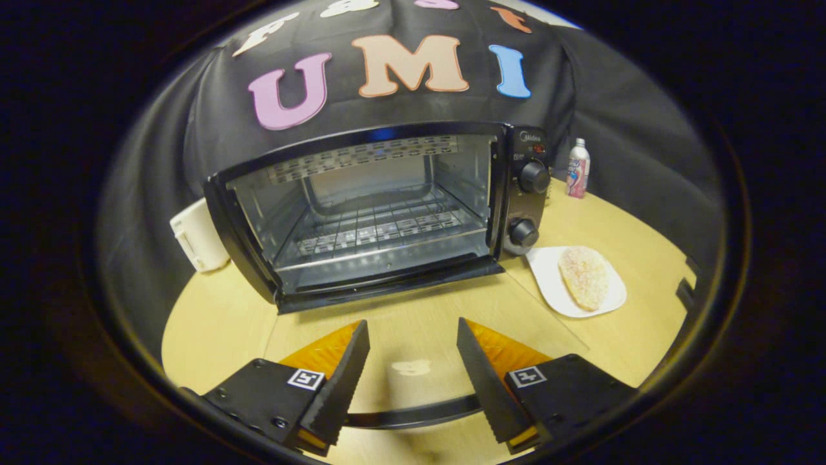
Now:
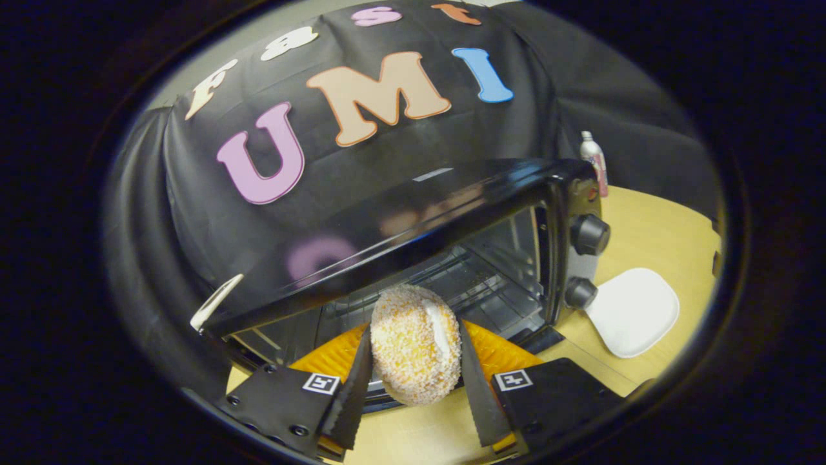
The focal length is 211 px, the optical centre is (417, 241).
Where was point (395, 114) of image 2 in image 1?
[417, 82]
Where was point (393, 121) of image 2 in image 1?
[413, 87]
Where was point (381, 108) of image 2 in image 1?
[406, 74]
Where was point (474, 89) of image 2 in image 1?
[495, 80]
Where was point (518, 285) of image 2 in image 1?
[473, 212]
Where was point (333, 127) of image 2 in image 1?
[361, 80]
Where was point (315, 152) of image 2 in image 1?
[337, 96]
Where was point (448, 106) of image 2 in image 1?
[465, 87]
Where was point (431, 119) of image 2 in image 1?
[447, 94]
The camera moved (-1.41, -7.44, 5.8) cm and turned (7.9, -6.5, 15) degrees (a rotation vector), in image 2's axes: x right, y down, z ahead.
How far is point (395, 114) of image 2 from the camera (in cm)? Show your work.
Same point in image 1: (417, 82)
Lens distortion: too large to triangulate
Depth ≈ 46.9 cm
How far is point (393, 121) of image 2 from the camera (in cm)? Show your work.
Same point in image 1: (413, 87)
Lens distortion: too large to triangulate
Depth ≈ 47.8 cm
